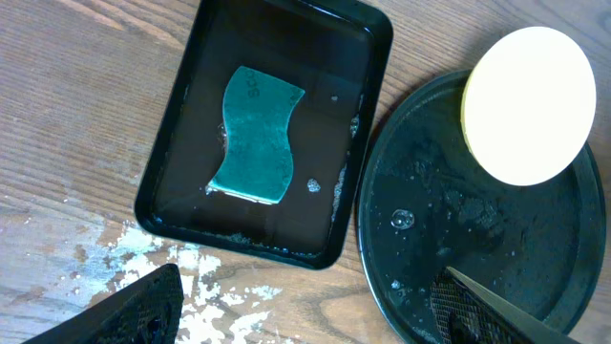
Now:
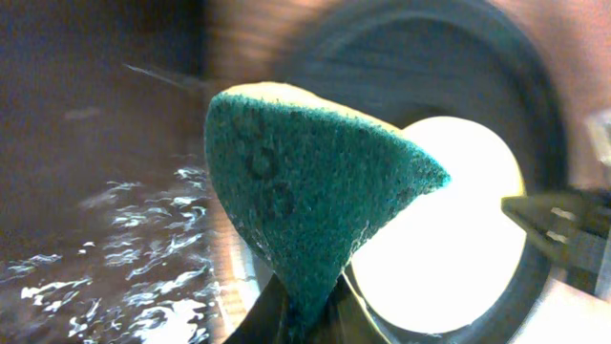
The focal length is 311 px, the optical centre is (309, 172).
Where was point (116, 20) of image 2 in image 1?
[329, 56]
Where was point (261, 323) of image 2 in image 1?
on the gripper
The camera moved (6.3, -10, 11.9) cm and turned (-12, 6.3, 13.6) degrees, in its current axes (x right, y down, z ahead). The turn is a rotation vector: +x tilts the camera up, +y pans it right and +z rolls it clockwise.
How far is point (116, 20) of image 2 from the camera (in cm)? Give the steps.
In image 1: (329, 56)
Lens distortion: small
Corrected for the turn = (329, 56) rotated by (12, -6.3, -13.6) degrees = (256, -23)
Parallax in x = 256 - 116 = 140 px
Pixels from centre = 256 - 309 = -53 px
Depth = (focal length * move right - pixels from centre * move ahead) / parallax = (311 * 6.3 - (-53) * 11.9) / 140 = (1959.3 - (-630.7)) / 140 = 2590 / 140 = 18.5 cm
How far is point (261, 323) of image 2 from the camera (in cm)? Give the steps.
In image 1: it moves with the camera, so can't triangulate
Estimated depth ~ 6.0 cm
